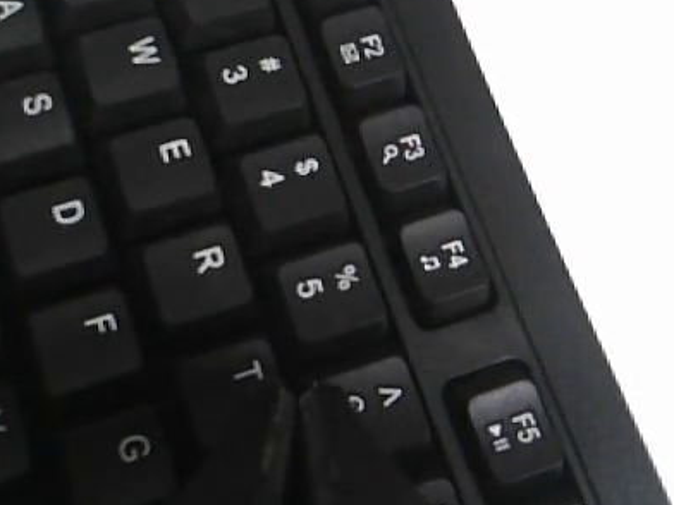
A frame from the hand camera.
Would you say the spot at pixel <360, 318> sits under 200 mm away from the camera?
Yep
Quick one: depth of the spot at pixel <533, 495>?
That's 130 mm.
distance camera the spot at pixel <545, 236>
The spot at pixel <545, 236> sits about 143 mm away.
